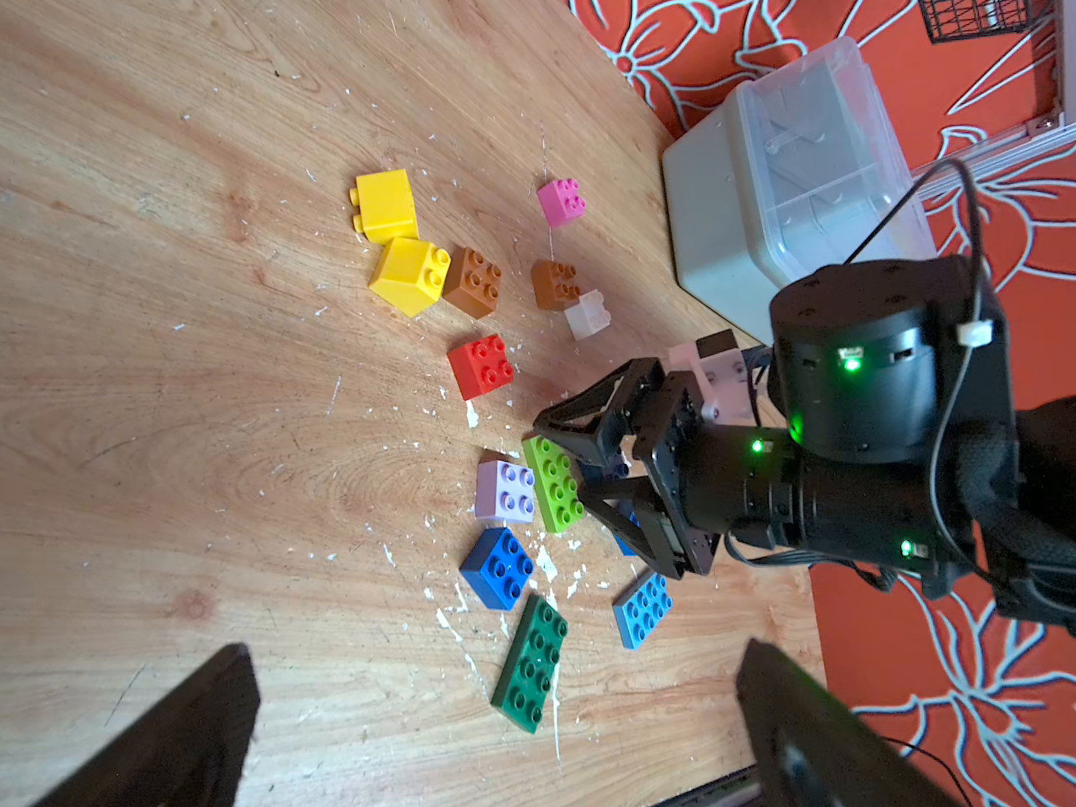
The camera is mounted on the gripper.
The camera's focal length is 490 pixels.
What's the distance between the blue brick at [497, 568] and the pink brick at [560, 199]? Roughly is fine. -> approximately 11 inches
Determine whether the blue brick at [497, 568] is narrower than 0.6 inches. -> no
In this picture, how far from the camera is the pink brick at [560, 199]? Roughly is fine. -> approximately 16 inches
